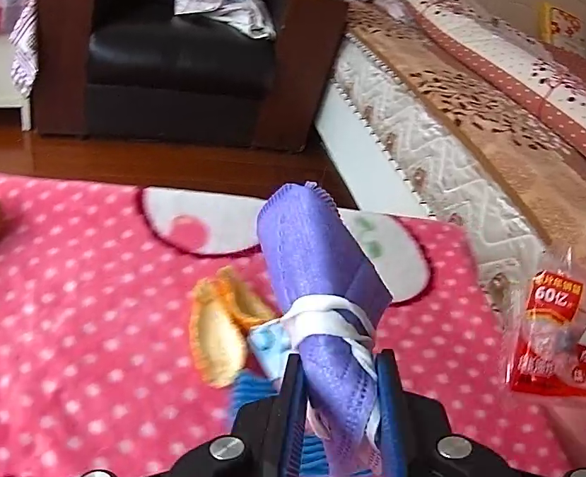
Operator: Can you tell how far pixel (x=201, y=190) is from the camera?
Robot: 121.0 centimeters
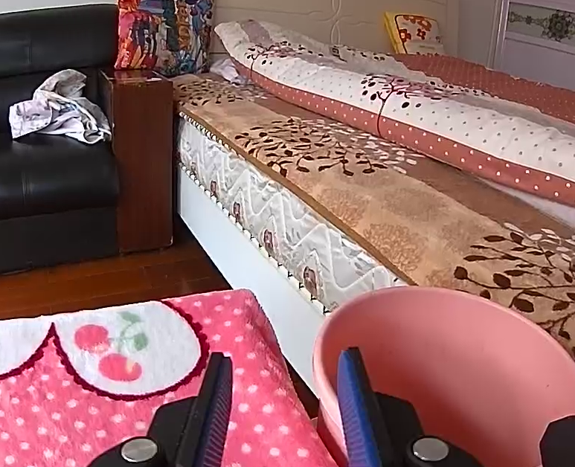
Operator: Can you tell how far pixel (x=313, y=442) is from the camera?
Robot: 27.8 centimeters
